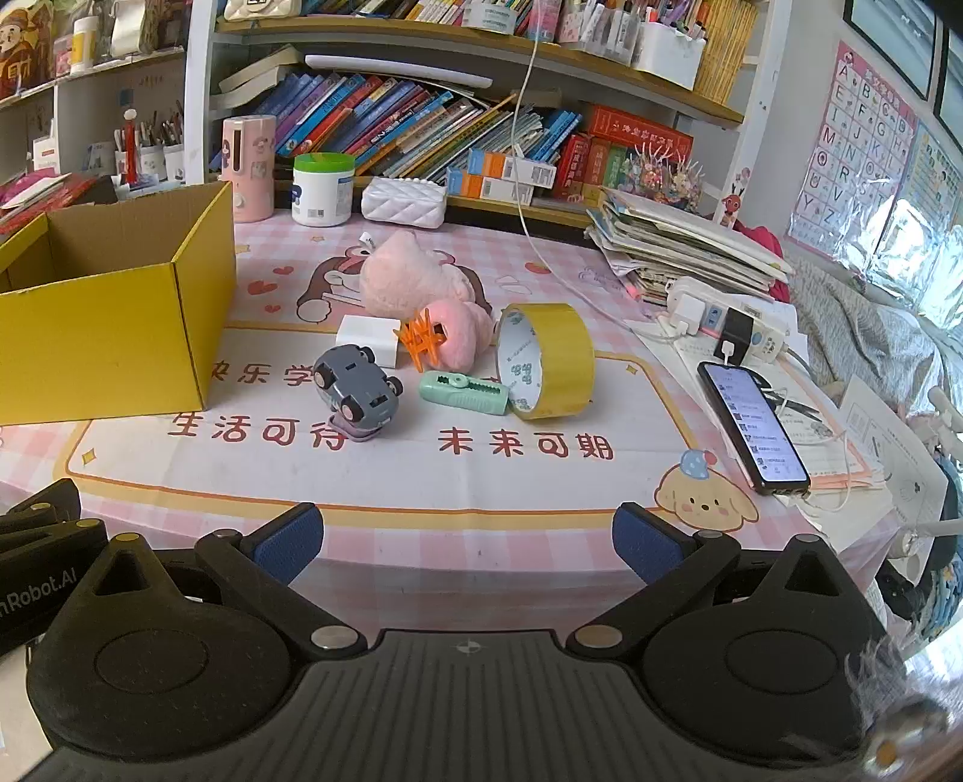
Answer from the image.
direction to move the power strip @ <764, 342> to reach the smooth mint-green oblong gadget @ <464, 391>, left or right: left
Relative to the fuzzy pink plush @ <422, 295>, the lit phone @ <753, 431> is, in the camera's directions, 30 cm right, 12 cm down and 3 cm back.
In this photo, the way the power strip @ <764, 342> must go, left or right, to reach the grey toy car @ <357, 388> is left.
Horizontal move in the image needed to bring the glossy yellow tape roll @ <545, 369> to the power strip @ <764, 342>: right.
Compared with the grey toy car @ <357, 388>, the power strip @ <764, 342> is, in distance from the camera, farther.
